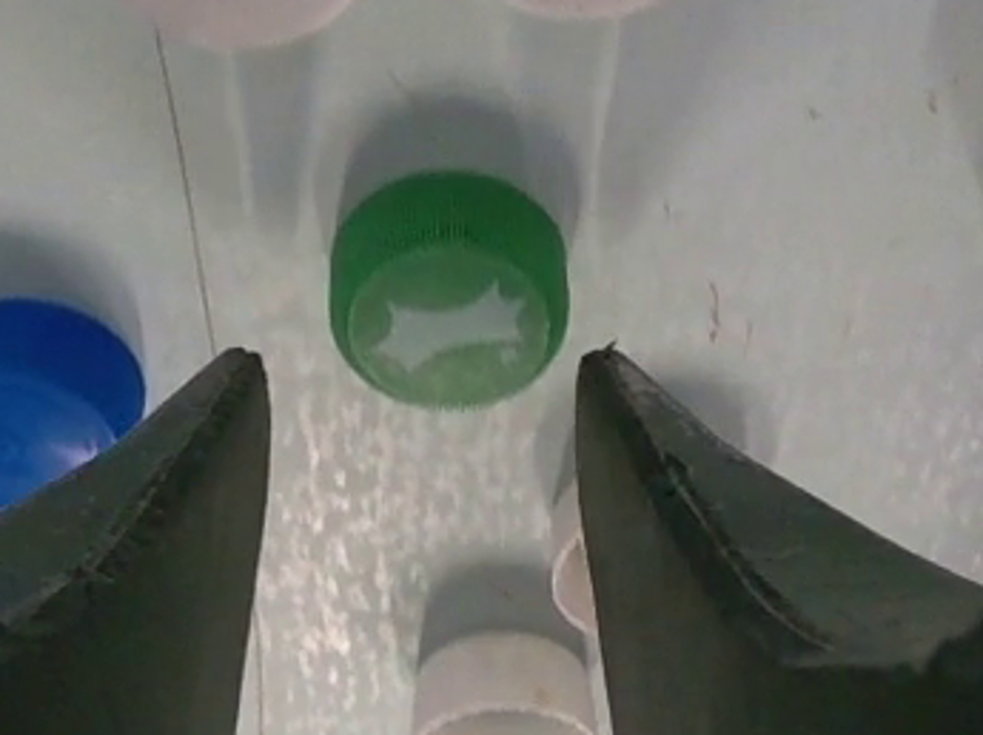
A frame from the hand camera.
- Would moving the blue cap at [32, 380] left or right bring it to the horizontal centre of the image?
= right
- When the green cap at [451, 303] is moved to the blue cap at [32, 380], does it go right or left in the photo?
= left
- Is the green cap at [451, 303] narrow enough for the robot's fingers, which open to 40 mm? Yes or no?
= Yes
